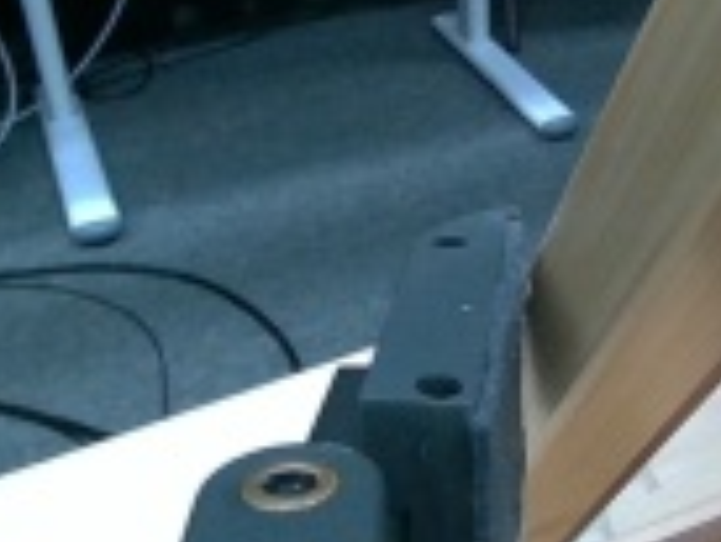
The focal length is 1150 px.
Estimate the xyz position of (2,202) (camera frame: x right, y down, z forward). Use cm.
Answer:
(-52.4, -10.4, 185.1)

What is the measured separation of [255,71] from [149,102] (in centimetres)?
20.9

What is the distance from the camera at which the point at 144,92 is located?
7.079 ft

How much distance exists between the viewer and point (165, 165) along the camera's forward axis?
1.933 m

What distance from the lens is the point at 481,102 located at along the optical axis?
2.050m

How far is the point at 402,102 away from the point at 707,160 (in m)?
2.013

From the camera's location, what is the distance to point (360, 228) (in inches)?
68.40

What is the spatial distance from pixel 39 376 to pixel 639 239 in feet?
4.867

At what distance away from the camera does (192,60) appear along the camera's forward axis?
7.429 ft

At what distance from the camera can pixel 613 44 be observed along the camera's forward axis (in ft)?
7.357

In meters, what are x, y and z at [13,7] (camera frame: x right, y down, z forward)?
(-0.565, -0.442, 2.046)

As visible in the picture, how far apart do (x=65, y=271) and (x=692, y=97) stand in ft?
5.468

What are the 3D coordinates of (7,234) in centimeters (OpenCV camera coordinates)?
(-49.5, -5.4, 177.5)

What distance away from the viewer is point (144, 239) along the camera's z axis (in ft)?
5.739

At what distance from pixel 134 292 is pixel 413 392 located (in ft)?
5.219

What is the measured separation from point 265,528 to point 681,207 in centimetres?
3.6

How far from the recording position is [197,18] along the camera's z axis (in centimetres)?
236.0

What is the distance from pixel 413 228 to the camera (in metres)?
1.727
